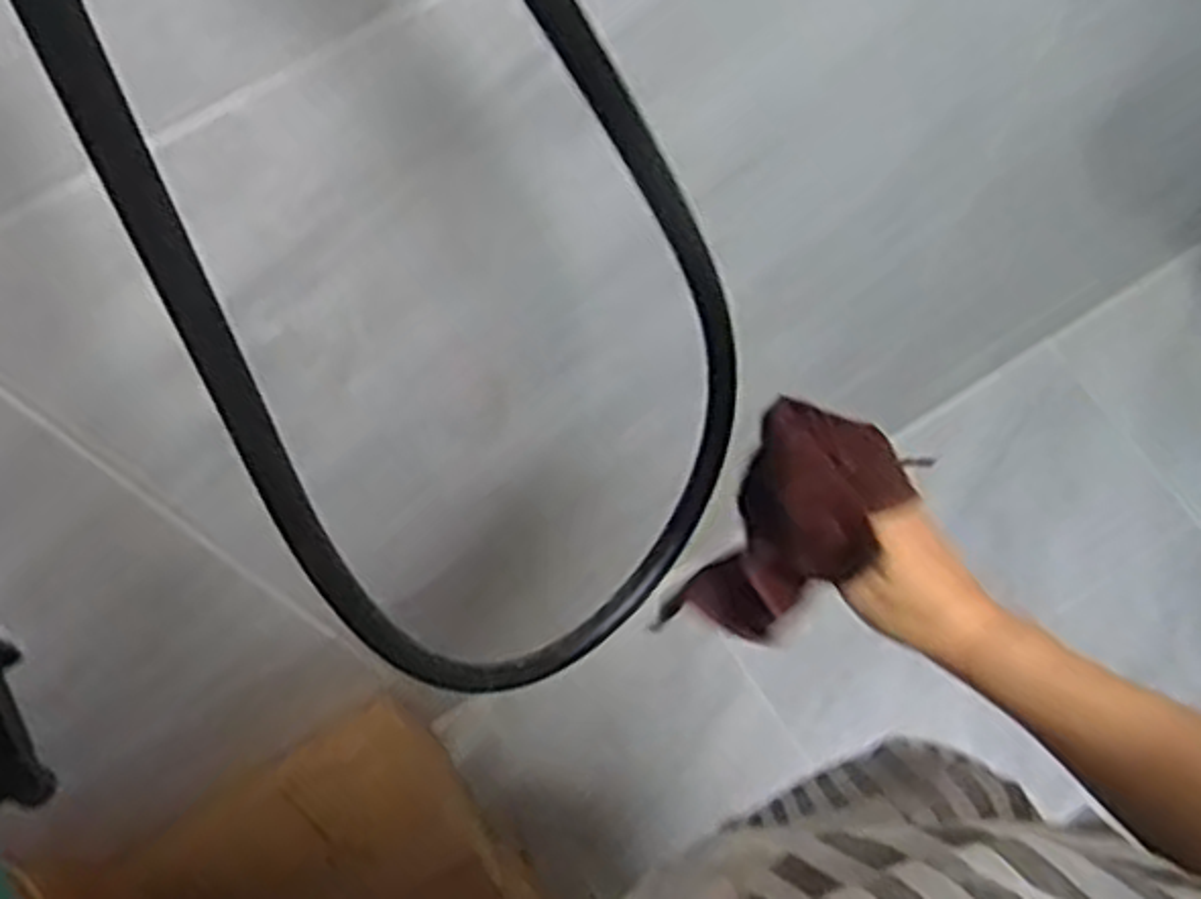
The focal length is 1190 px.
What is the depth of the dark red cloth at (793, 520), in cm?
61.8
